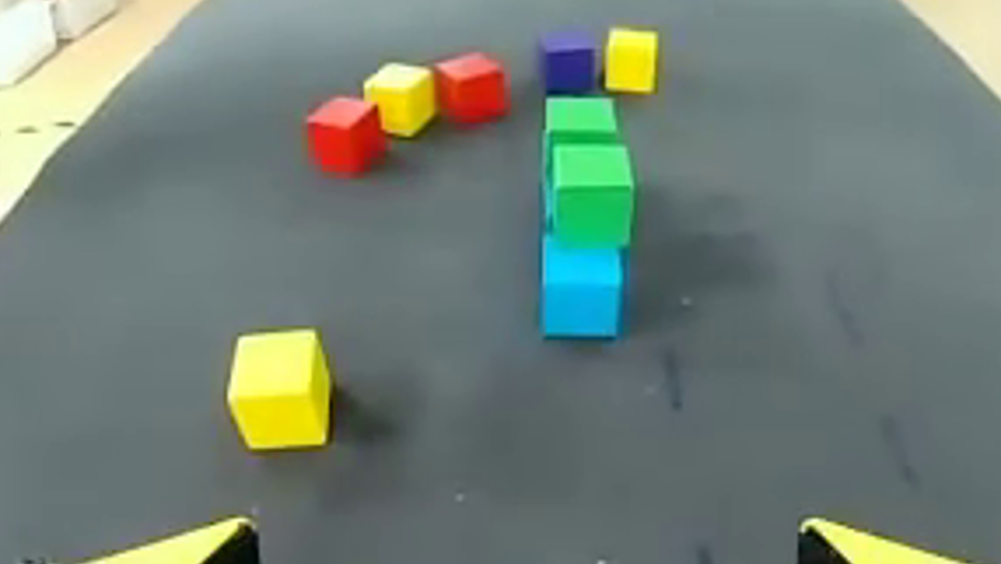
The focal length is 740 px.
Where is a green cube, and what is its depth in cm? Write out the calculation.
Pixel: (589, 176)
Edges: (591, 145), (591, 246)
Span in pixels = 246 - 145 = 101 px
True span ≈ 4.0 cm
Depth = focal length * true span / span in pixels = 740 * 4.0 / 101 = 29.3 cm
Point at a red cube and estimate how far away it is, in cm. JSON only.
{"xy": [341, 131], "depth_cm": 37.3}
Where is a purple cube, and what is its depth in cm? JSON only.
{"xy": [568, 54], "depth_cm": 44.3}
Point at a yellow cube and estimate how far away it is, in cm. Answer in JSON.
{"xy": [278, 376], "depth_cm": 24.0}
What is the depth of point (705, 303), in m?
0.314
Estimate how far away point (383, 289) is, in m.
0.319
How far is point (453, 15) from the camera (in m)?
0.567
